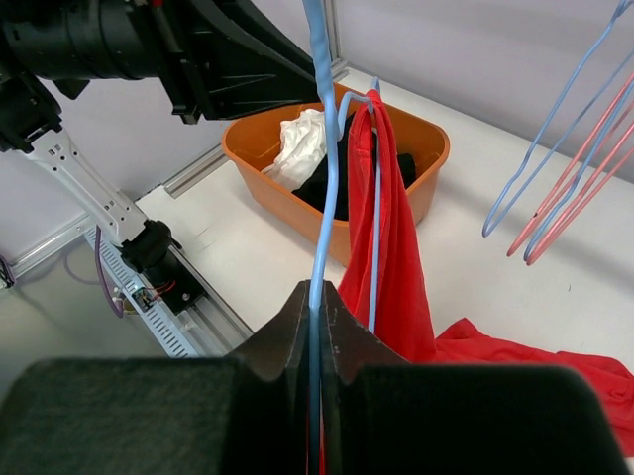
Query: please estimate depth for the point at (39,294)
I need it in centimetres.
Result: Approximately 78.6 cm
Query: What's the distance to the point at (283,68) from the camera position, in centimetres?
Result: Approximately 25.8 cm
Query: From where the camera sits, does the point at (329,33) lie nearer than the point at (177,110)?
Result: No
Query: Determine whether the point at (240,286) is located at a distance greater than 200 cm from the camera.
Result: No
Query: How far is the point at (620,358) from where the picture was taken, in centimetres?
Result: Approximately 56.0 cm
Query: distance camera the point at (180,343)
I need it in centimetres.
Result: Approximately 67.2 cm
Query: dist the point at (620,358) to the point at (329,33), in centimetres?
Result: Approximately 102.2 cm
